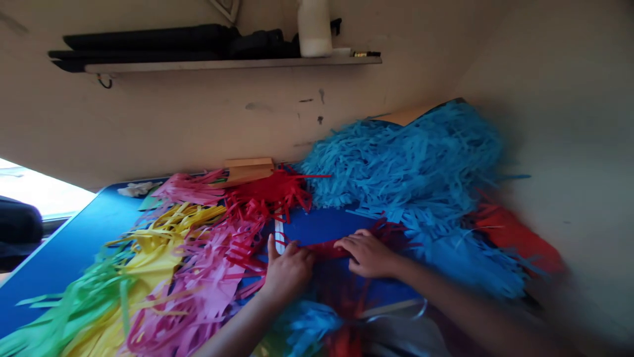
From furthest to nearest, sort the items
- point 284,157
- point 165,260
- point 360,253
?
point 284,157
point 165,260
point 360,253

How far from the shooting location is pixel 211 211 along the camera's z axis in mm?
466

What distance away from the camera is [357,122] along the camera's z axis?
0.490 meters

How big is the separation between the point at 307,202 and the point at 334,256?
19.6 centimetres

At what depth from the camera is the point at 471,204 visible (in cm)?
39.7

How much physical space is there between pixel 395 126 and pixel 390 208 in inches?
11.90

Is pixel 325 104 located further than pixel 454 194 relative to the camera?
Yes

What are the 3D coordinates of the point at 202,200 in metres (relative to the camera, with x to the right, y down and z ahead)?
(-0.377, 0.093, 0.497)

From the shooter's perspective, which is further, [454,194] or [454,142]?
[454,194]

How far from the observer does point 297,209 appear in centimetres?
48.0

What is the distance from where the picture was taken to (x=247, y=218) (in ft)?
1.432

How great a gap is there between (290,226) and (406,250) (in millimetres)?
301

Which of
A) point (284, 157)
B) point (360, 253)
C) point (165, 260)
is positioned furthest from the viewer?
point (284, 157)

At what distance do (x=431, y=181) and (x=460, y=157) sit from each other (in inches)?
3.75

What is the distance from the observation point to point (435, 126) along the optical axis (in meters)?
0.365

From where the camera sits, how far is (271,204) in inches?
19.57

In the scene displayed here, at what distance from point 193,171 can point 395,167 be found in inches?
28.66

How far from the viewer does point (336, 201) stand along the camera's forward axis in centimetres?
47.6

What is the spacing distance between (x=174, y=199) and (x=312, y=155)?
18.61 inches

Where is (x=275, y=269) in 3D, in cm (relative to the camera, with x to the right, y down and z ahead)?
(-8.4, 22.8, 29.3)

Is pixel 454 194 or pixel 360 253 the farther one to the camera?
pixel 454 194

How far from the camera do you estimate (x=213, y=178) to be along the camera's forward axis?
56.5cm

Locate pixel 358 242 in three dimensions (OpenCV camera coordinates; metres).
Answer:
(0.079, 0.182, 0.332)
